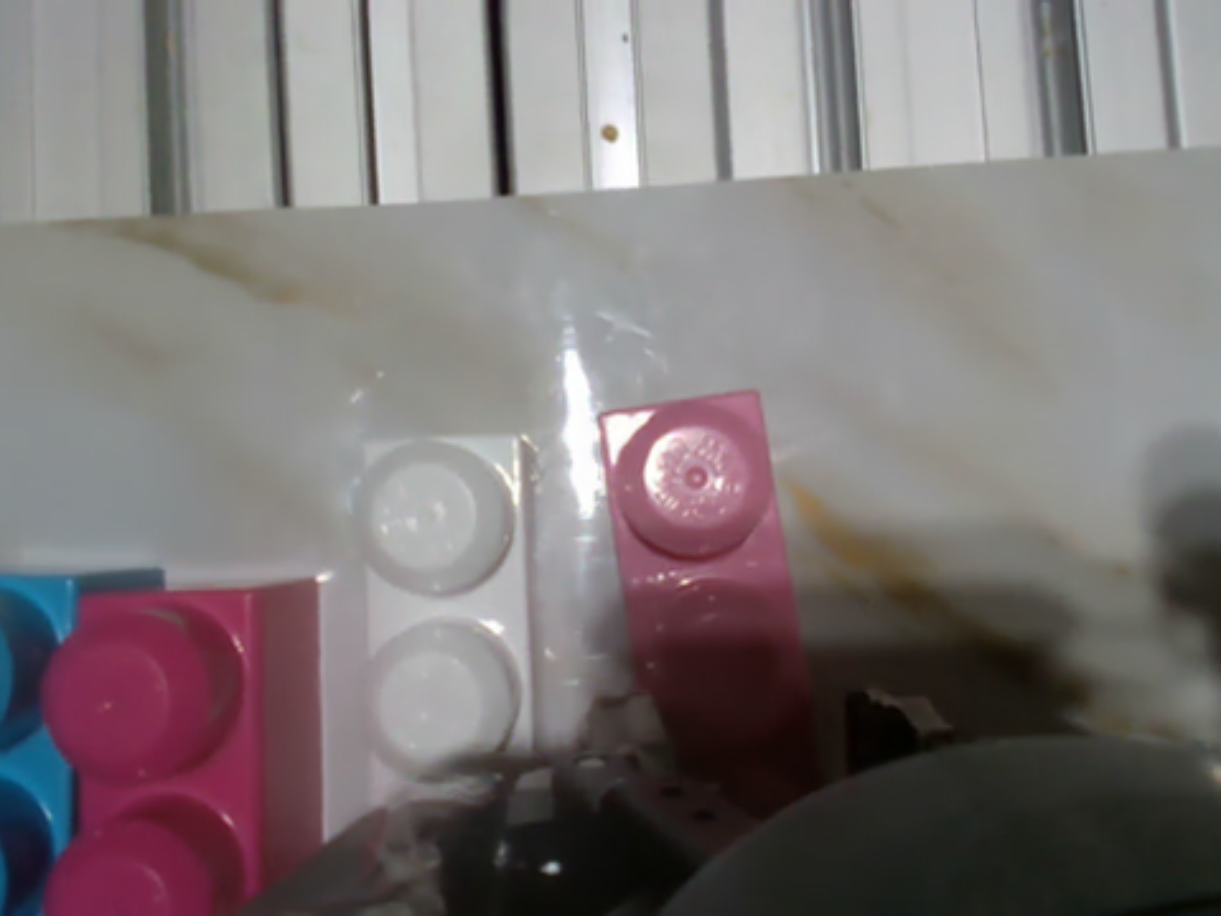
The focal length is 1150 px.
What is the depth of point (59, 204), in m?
0.24
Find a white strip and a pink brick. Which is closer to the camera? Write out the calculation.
White strip: at (321, 47), depth ≈ 24.4 cm
Pink brick: at (179, 685), depth ≈ 17.9 cm
Depths: 17.9 < 24.4
Closer: pink brick
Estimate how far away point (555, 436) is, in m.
0.23
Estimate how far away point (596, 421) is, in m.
0.23
